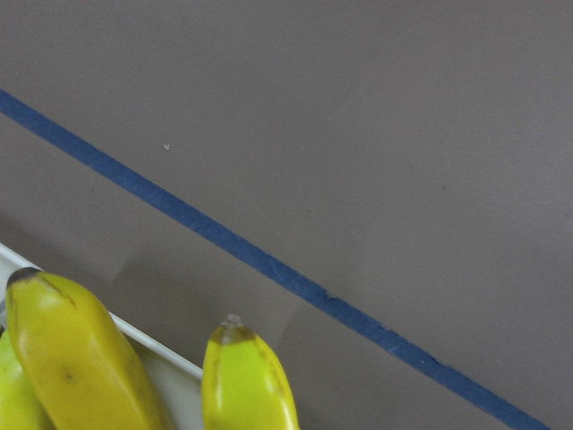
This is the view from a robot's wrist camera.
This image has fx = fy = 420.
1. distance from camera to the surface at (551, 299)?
0.213 meters
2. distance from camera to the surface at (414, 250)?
0.211 meters
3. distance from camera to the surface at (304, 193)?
0.211 meters
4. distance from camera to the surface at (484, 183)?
0.218 meters
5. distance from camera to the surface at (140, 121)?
0.210 meters
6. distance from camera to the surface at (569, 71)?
0.230 meters
